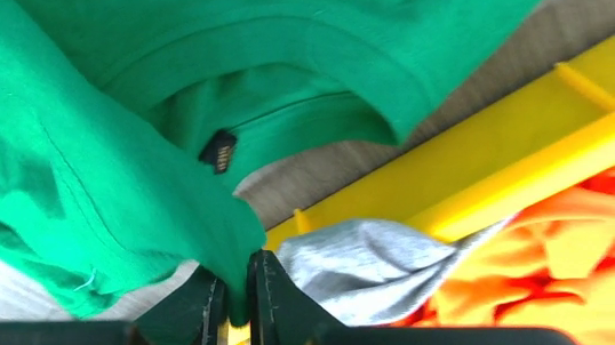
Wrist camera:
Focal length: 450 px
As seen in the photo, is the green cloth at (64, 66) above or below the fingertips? Above
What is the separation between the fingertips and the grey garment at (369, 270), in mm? Around 45 mm
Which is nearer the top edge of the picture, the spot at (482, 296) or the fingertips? The fingertips
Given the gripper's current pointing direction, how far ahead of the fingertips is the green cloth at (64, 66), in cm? Around 4.4 cm
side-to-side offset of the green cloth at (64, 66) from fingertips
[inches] 2.3 in to the left
